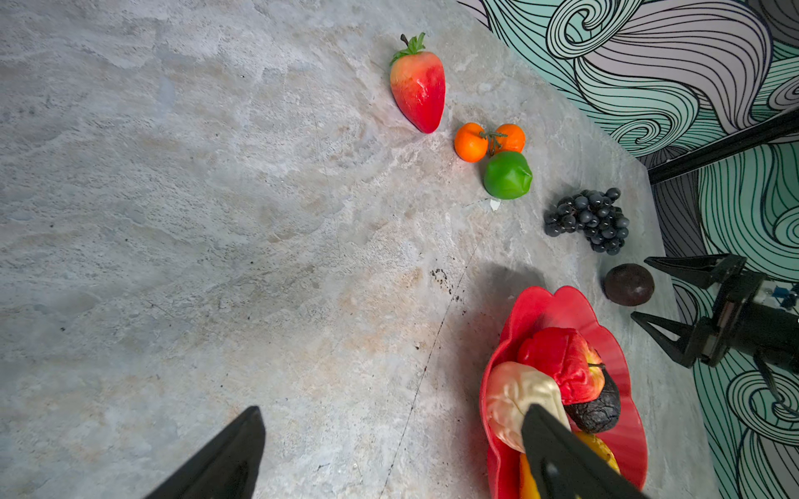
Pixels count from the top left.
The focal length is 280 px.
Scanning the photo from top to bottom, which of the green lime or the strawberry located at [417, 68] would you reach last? The green lime.
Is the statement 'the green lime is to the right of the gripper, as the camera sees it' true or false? True.
